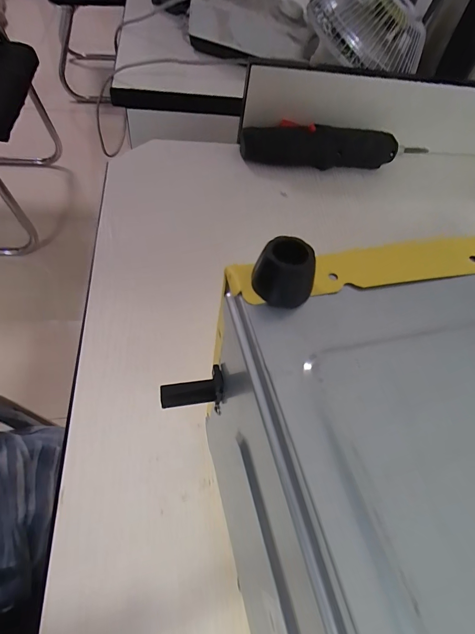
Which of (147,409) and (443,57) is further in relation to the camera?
(443,57)

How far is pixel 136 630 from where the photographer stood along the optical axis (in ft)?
0.586

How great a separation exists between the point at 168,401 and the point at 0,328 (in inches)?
59.38

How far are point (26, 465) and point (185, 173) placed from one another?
40.5 cm

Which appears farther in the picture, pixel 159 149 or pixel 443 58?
pixel 443 58

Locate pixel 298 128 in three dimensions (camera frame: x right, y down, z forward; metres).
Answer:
(0.073, -0.225, 0.410)

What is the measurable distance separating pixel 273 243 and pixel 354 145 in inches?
15.16

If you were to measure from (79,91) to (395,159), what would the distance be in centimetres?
231.3

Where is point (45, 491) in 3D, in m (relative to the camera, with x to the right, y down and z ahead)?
(-0.195, 0.177, 0.350)

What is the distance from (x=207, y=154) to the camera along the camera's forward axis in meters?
0.455

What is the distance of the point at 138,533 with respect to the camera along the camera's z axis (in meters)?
0.202

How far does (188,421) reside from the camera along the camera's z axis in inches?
9.34

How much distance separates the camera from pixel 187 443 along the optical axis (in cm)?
23.1

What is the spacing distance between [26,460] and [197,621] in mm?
267

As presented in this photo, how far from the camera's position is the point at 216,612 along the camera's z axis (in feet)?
0.608

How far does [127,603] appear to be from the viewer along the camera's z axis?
0.605ft

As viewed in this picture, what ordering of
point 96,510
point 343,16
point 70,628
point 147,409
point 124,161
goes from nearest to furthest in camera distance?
point 70,628 → point 96,510 → point 147,409 → point 124,161 → point 343,16

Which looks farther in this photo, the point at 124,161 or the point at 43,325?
the point at 43,325

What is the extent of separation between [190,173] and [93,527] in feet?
1.403

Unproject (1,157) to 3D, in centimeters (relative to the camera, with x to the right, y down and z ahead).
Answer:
(-105.0, -70.8, 153.0)

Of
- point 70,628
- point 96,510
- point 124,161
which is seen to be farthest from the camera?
point 124,161

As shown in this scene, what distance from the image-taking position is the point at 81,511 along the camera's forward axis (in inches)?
8.08

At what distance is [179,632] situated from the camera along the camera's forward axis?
18.0cm
